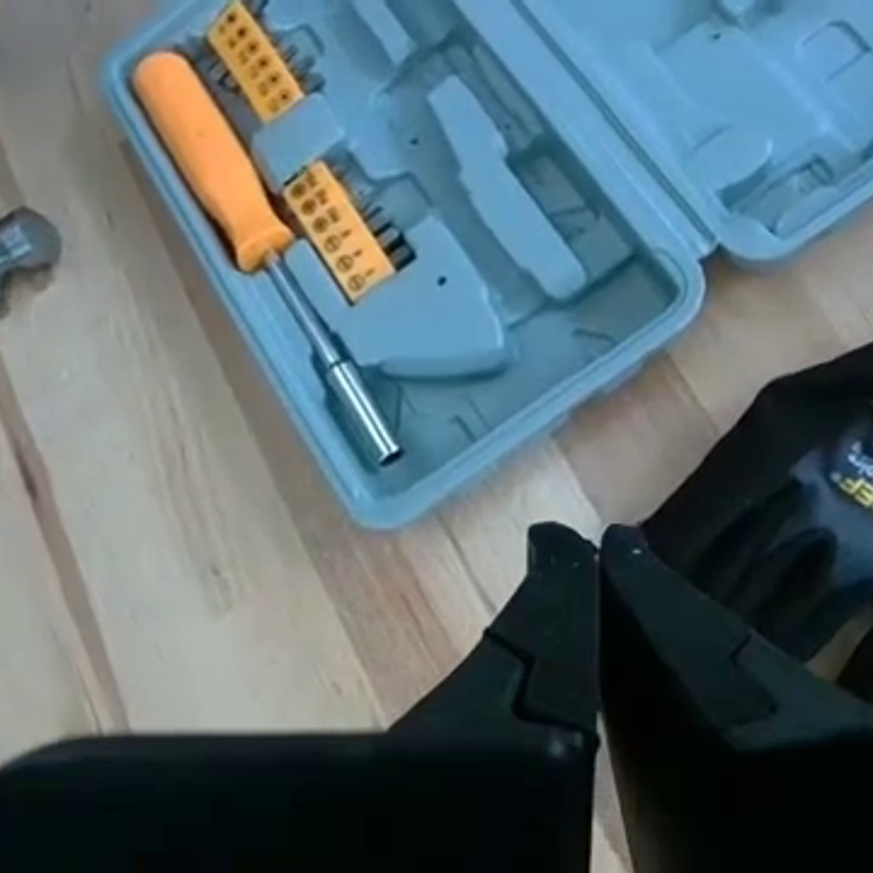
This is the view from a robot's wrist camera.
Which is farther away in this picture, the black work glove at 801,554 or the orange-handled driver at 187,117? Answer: the orange-handled driver
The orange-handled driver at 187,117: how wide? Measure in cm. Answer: 2.2 centimeters
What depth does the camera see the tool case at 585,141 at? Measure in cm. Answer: 22.5 centimeters
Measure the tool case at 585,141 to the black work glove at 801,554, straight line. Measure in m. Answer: 0.131 meters
